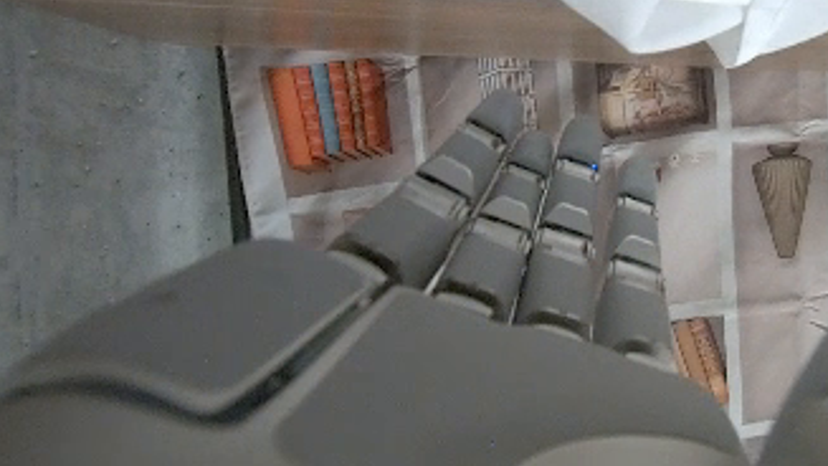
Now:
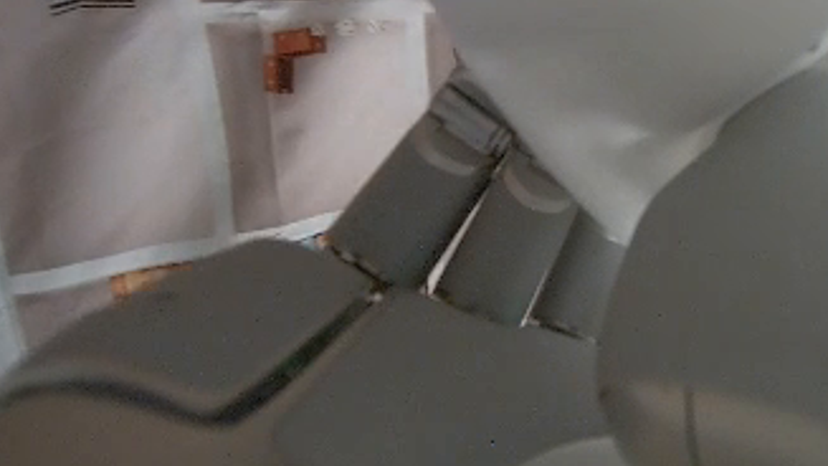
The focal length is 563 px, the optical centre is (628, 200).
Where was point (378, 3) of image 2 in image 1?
[698, 139]
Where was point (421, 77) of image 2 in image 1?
[727, 196]
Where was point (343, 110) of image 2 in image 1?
[668, 225]
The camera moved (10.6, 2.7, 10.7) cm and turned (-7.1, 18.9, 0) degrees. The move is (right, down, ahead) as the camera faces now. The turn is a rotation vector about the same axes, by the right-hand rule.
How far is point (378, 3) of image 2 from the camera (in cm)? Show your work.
Match in image 1: (698, 139)
Lens distortion: small, but non-square pixels can throw off triangulation
Estimated depth ≈ 55.3 cm
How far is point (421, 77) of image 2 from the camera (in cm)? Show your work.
Match in image 1: (727, 196)
Lens distortion: small, but non-square pixels can throw off triangulation
Estimated depth ≈ 58.8 cm
